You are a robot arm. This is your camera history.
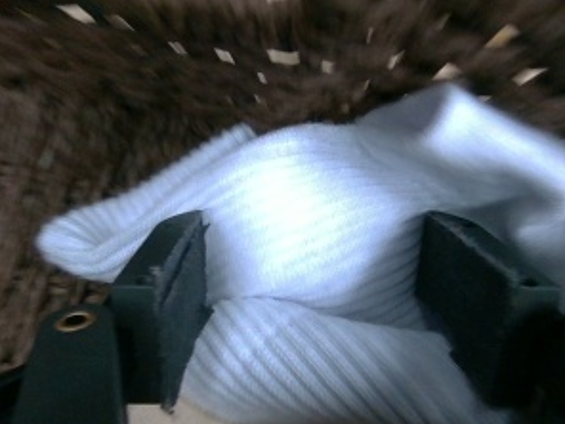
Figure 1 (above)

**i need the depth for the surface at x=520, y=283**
Roughly 0.069 metres.

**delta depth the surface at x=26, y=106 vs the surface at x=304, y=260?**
The surface at x=26, y=106 is farther by 0.032 metres.

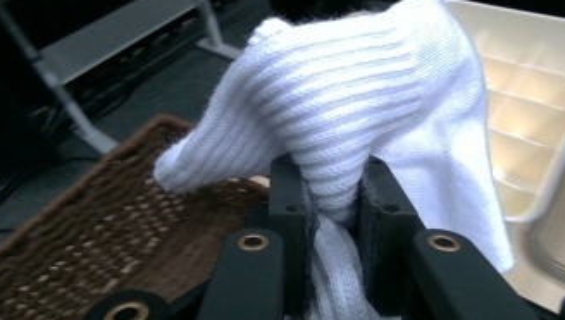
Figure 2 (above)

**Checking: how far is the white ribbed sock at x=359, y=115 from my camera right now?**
Depth: 0.086 metres.

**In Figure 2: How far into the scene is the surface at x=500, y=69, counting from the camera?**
The camera is 0.414 metres from the surface at x=500, y=69.

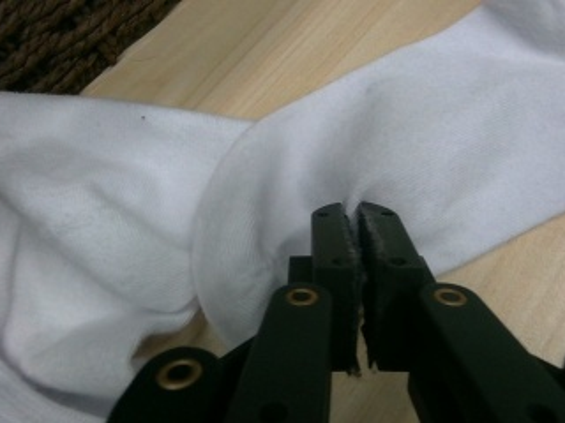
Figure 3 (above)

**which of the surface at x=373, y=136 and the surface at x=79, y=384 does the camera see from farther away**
The more distant is the surface at x=373, y=136.

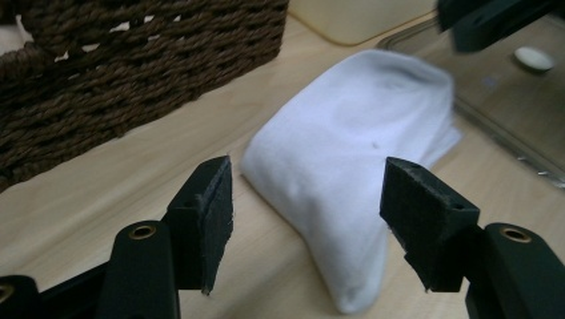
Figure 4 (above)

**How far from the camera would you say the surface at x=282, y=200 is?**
Estimated at 0.150 metres.

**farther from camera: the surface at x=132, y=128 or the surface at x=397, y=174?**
The surface at x=132, y=128 is further away.

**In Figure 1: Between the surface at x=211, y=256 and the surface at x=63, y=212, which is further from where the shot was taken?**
The surface at x=63, y=212 is further.

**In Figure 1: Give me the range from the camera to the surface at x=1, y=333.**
The depth is 0.120 metres.

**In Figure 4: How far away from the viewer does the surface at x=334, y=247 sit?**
0.131 metres from the camera.

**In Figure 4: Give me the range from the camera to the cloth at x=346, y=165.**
It's roughly 0.149 metres from the lens.

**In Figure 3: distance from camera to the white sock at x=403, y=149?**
The depth is 0.108 metres.

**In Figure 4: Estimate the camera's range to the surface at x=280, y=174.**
The depth is 0.150 metres.

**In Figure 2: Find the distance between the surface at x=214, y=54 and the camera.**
Maybe 1.970 metres.

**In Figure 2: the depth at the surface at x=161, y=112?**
Its depth is about 1.703 metres.

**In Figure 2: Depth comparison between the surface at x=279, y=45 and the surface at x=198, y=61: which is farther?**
Looks like the surface at x=198, y=61.

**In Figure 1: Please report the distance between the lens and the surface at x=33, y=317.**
Looks like 0.122 metres.

